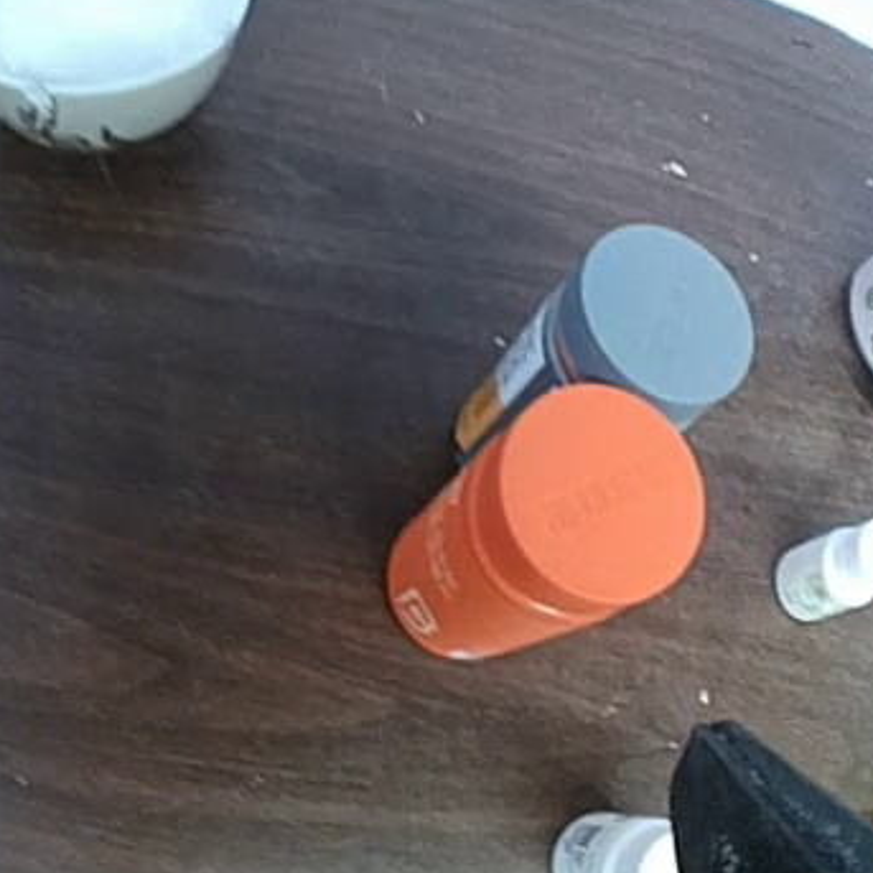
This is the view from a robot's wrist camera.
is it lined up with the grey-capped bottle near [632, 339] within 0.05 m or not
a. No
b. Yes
a.
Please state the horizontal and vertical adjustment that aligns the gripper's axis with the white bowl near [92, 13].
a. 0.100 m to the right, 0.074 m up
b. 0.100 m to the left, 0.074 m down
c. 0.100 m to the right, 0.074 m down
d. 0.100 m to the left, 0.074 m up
d.
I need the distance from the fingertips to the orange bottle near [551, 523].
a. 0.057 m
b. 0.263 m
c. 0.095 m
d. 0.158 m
c.
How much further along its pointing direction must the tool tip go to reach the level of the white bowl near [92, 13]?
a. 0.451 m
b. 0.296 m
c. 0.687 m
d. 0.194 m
b.
